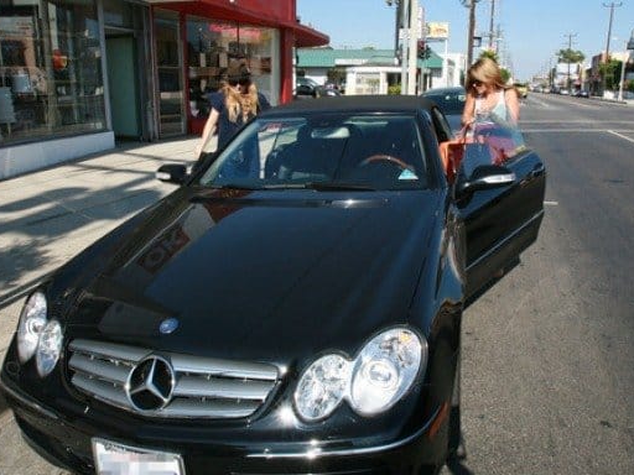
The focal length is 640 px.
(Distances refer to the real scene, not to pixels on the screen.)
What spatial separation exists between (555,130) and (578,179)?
11.8m

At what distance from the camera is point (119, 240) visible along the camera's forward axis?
308cm

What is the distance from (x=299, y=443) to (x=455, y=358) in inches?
31.5

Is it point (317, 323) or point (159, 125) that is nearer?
point (317, 323)

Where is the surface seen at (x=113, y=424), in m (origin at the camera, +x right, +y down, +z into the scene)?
(-0.67, 0.62, 2.11)

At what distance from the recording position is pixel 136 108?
1346cm

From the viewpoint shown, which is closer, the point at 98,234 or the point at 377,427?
the point at 377,427

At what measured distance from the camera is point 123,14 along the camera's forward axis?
492 inches

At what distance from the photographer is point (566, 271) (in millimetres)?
5464

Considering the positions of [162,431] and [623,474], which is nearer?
[162,431]

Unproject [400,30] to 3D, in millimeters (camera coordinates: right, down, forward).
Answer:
(3059, -7595, 23587)

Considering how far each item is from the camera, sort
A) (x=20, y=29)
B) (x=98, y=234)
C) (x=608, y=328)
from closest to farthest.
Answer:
(x=608, y=328) → (x=98, y=234) → (x=20, y=29)

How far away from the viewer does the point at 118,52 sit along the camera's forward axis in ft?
43.4

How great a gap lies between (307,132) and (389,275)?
170cm

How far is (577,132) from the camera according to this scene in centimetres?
2007

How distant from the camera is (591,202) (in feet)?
27.8

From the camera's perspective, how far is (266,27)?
18.8 m

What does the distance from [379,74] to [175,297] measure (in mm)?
47329

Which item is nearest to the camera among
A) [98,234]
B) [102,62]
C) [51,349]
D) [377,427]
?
[377,427]

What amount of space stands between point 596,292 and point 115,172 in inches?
275

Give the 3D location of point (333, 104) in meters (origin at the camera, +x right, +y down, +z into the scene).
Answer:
(0.11, -0.88, 4.27)

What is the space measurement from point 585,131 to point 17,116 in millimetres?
17226

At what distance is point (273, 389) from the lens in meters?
2.03
